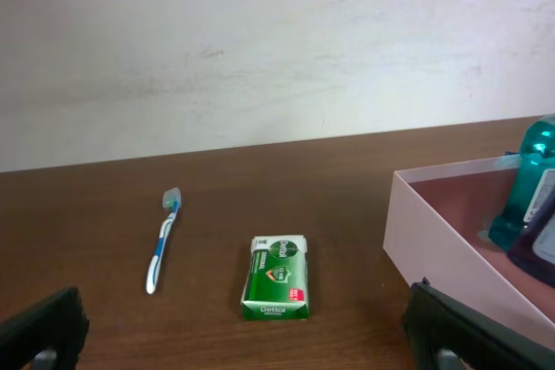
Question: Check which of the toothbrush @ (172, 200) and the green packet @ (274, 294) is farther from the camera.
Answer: the toothbrush

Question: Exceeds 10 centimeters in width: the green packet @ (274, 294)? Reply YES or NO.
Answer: NO

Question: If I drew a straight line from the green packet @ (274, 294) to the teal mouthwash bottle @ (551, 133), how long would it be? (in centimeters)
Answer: 25.7 centimeters

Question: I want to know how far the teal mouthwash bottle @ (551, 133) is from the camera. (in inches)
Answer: 10.4 inches

